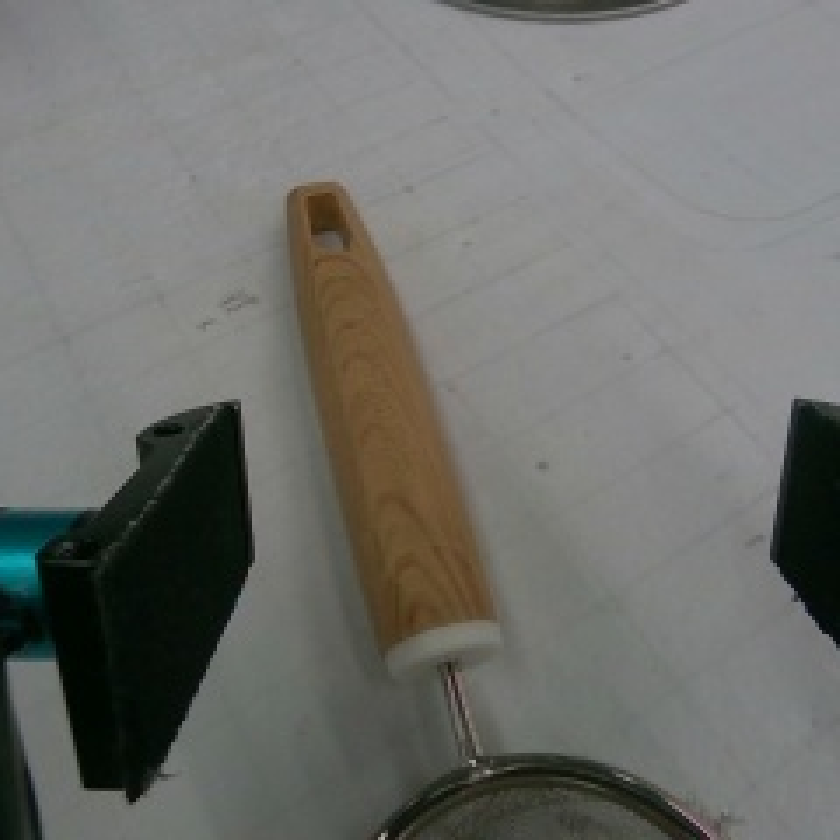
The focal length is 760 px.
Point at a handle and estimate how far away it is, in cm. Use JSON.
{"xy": [425, 589], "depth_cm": 12.7}
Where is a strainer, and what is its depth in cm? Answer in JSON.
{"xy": [509, 796], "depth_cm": 12.2}
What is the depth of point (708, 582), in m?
0.150
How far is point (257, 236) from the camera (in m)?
0.198
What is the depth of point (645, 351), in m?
0.178
